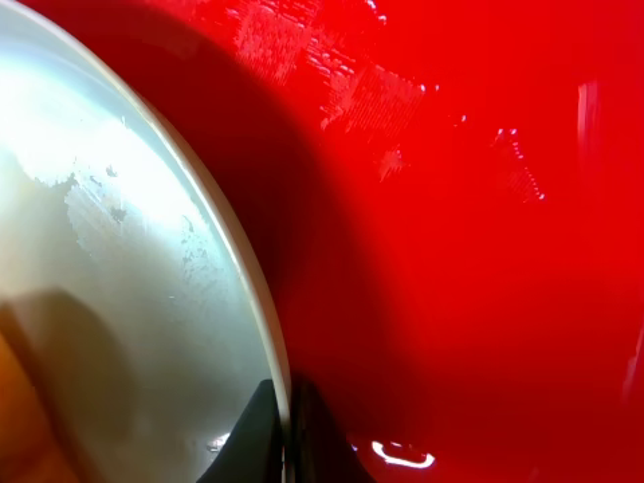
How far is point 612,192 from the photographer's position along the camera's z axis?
0.07 m

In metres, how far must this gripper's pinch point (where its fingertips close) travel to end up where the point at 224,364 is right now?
0.02

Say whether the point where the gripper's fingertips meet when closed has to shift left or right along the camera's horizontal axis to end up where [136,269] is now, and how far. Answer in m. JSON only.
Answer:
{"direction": "left", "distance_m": 0.035}

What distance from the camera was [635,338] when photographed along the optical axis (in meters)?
0.08

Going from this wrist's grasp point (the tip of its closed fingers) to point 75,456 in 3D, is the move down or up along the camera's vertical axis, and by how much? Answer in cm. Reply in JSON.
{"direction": "down", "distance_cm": 2.6}

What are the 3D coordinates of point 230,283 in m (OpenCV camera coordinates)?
(-0.019, 0.009, 0.090)

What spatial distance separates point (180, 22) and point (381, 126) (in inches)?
1.92

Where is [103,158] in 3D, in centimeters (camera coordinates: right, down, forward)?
(-4.8, -1.8, 9.2)

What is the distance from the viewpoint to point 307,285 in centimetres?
8.9

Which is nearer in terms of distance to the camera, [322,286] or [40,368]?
[322,286]

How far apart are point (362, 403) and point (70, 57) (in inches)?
3.72

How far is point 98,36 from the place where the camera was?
9.3 centimetres

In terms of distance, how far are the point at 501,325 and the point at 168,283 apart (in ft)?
0.23

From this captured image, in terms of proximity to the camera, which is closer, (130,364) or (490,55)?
(490,55)

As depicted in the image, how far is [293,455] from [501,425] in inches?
1.60

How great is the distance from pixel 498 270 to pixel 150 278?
0.07 meters

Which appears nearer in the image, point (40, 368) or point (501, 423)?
point (501, 423)

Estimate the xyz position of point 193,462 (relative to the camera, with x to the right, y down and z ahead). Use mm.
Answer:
(-32, 54, 104)

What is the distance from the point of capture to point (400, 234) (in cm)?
8.2

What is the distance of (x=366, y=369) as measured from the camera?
0.09 metres

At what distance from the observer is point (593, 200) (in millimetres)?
75

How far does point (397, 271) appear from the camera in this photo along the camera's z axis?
0.08 m

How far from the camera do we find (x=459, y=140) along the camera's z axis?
7.9 cm

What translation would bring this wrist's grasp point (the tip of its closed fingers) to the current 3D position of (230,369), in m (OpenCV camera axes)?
(-0.013, -0.006, 0.001)

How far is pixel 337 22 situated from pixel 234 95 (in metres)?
0.02
